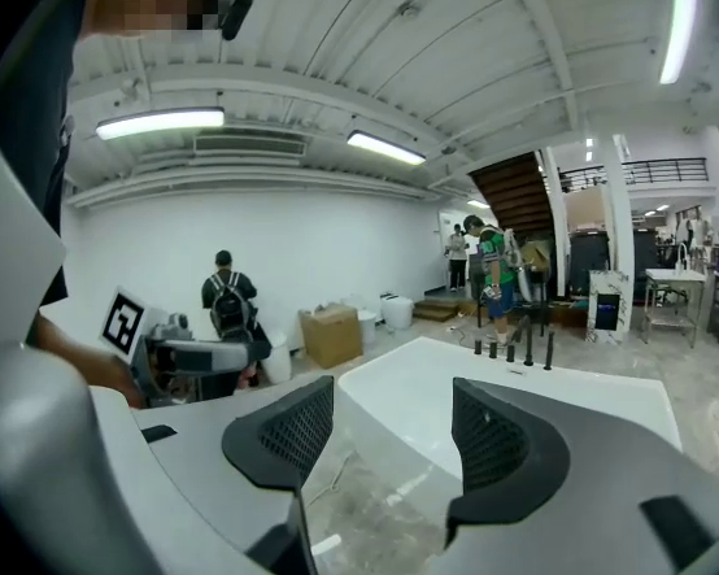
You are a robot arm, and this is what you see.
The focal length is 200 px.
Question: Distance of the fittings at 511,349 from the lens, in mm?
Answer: 824

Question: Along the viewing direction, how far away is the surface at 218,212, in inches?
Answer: 93.7

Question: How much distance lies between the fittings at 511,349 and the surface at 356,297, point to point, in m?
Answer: 2.565

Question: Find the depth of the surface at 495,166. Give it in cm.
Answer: 274.2

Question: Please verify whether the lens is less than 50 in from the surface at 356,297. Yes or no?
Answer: no

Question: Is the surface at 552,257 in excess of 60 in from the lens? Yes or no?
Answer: yes

